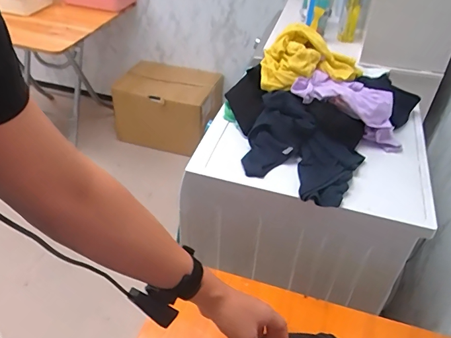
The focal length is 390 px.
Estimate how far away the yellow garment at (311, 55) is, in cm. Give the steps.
Endpoints: (260, 87), (361, 70)
Real size ≈ 24.8 cm
Size in pixels = √((361 - 260)² + (87 - 70)²) = 102 px
Distance from the camera = focal length × real size / size in pixels = 390 × 24.8 / 102 = 94.8 cm
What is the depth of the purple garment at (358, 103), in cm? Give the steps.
Endpoints: (292, 84), (402, 148)
Real size ≈ 30.9 cm
Size in pixels = √((402 - 292)² + (148 - 84)²) = 127 px
Distance from the camera = focal length × real size / size in pixels = 390 × 30.9 / 127 = 94.9 cm
